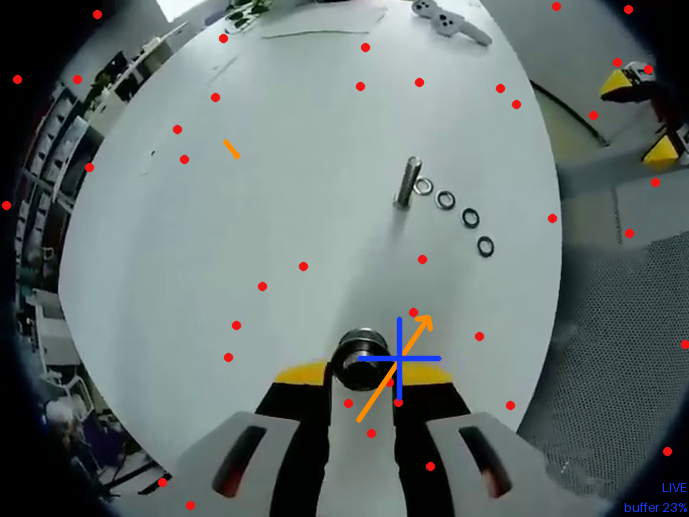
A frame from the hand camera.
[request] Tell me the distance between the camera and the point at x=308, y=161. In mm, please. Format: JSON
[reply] {"value_mm": 202}
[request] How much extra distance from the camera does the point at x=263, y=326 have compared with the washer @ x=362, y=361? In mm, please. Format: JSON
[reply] {"value_mm": 63}
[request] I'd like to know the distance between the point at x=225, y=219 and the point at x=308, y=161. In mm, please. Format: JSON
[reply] {"value_mm": 100}
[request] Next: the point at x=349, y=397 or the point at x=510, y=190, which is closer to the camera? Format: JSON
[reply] {"value": "point at x=349, y=397"}
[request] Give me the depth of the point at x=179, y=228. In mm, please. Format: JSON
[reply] {"value_mm": 196}
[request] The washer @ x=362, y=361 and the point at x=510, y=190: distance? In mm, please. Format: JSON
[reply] {"value_mm": 216}
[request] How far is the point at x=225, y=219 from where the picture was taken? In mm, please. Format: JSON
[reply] {"value_mm": 195}
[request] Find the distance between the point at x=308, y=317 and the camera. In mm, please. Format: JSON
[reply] {"value_mm": 176}
